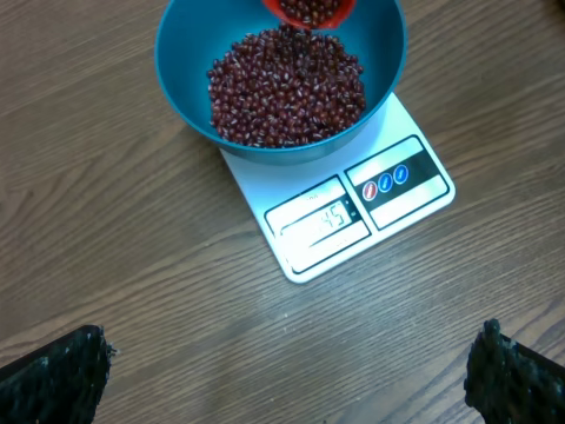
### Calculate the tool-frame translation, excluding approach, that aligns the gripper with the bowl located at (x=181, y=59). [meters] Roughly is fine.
The sideways and vertical offset from the gripper's axis to the bowl located at (x=181, y=59) is 0.08 m left and 0.05 m up.

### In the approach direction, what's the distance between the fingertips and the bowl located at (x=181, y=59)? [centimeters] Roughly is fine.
The bowl located at (x=181, y=59) is 23 cm ahead.

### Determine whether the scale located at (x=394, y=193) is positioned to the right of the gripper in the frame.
Yes.

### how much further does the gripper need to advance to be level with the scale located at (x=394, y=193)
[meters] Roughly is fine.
Roughly 0.21 m ahead of the tips.

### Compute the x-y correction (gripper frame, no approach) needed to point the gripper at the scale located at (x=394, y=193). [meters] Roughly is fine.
In the gripper frame, pointing the fingers straight at the scale located at (x=394, y=193) calls for a shift of 0.08 m right and 0.05 m down.

